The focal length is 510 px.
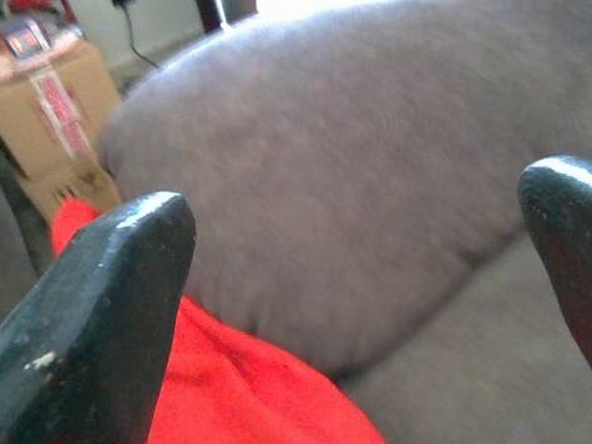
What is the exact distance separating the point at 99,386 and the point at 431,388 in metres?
0.27

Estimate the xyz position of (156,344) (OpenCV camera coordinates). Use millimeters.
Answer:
(-22, 20, 81)

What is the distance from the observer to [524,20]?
39.0cm

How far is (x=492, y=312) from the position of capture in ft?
1.05

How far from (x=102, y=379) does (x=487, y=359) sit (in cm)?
28.2

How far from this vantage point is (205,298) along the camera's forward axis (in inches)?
12.07

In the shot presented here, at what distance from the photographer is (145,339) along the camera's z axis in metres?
0.07

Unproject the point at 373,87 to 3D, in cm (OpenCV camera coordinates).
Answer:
(5.1, -8.9, 33.3)

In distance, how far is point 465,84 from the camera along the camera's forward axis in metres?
0.35

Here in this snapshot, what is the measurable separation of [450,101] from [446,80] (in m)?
0.02

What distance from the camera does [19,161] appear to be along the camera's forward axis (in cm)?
94.5

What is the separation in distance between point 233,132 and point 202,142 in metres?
0.02

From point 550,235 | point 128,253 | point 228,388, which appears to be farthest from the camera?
point 228,388

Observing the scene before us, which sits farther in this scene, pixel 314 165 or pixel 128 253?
pixel 314 165

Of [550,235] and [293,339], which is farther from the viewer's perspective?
[293,339]

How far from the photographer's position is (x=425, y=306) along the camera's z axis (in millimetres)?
326

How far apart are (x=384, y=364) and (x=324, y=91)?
0.589ft

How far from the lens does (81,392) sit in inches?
2.34

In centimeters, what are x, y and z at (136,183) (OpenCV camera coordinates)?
(-10.5, -2.5, 33.3)

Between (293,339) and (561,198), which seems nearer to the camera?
(561,198)

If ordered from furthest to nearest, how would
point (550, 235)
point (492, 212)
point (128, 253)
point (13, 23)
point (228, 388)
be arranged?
point (13, 23) → point (492, 212) → point (228, 388) → point (550, 235) → point (128, 253)

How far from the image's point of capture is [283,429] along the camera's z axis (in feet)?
0.81

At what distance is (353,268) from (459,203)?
0.09 meters
